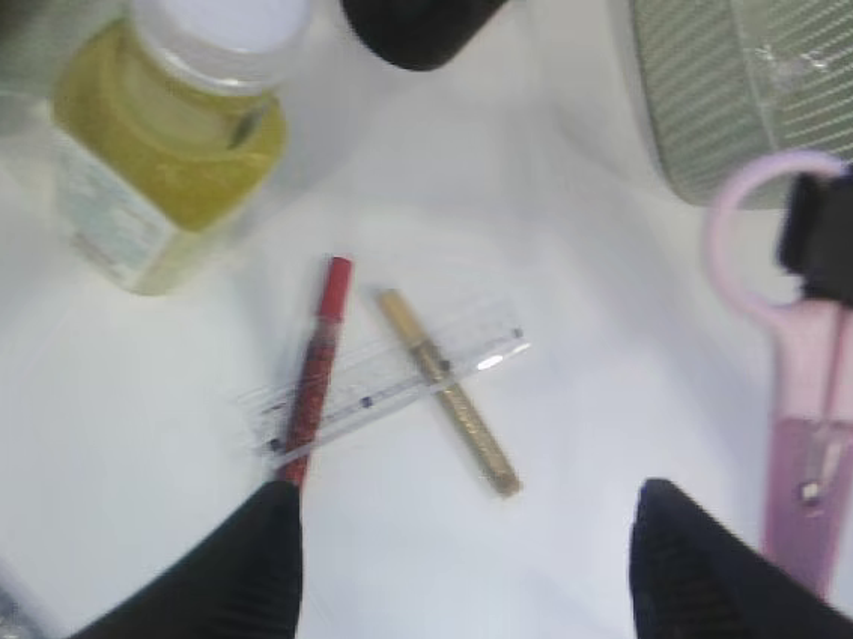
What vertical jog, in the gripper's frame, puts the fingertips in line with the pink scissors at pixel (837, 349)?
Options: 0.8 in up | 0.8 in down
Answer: 0.8 in down
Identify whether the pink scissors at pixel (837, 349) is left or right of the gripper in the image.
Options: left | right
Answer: right
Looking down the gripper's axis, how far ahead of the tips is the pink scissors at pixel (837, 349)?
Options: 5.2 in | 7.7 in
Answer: 5.2 in
